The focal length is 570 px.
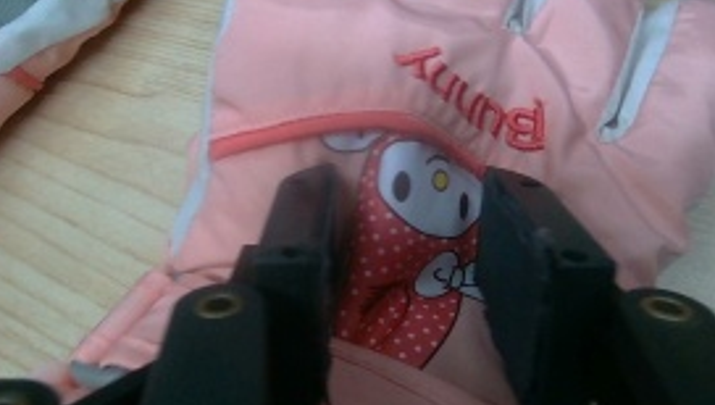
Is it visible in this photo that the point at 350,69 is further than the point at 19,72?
No

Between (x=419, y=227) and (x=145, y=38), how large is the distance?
124 millimetres

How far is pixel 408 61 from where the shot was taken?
0.10 metres

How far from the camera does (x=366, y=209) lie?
0.324 feet

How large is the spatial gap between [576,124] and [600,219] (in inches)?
0.73

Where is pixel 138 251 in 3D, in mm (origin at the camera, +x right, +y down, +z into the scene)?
(-55, 12, 143)

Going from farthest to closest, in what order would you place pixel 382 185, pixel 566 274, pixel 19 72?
pixel 19 72 > pixel 382 185 > pixel 566 274

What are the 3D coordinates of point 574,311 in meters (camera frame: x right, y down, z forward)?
(0.027, 0.014, 0.072)

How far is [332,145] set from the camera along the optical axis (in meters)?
0.10

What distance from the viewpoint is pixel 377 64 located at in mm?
105

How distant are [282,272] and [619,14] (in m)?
0.09

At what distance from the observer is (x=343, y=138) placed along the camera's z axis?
104mm

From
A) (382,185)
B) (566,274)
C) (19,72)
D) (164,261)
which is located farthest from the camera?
(19,72)

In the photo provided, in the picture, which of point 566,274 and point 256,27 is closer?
point 566,274

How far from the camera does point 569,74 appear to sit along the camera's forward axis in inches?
4.32

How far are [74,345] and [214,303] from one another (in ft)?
0.28

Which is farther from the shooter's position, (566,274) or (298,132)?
(298,132)

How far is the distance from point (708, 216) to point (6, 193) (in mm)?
178

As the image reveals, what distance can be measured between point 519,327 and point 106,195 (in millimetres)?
118

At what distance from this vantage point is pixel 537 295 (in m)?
0.07

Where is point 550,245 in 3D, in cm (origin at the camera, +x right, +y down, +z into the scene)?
(2.5, 0.6, 7.3)

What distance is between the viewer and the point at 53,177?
0.16 m

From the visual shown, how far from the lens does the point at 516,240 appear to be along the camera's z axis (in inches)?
3.20
